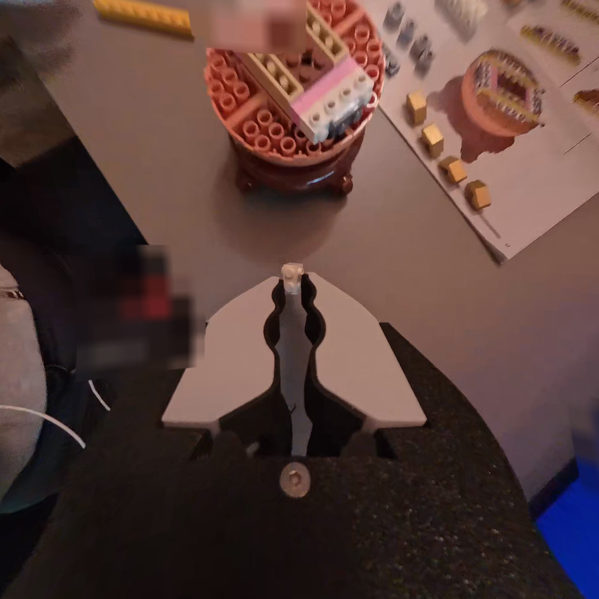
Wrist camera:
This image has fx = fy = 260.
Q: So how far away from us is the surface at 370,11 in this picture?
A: The camera sees the surface at 370,11 at a depth of 16.8 cm.
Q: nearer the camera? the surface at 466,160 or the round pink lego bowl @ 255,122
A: Between the surface at 466,160 and the round pink lego bowl @ 255,122, the one more in the foreground is the round pink lego bowl @ 255,122.
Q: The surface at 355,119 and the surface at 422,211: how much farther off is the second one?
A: With the surface at 355,119 set to zero depth, the surface at 422,211 sits at 6.0 cm.
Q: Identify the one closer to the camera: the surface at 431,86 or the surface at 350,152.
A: Between the surface at 350,152 and the surface at 431,86, the nearer to the camera turns out to be the surface at 350,152.
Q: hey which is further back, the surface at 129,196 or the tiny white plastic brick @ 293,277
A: Comparing how far the surface at 129,196 and the tiny white plastic brick @ 293,277 are from the camera, the farther is the surface at 129,196.
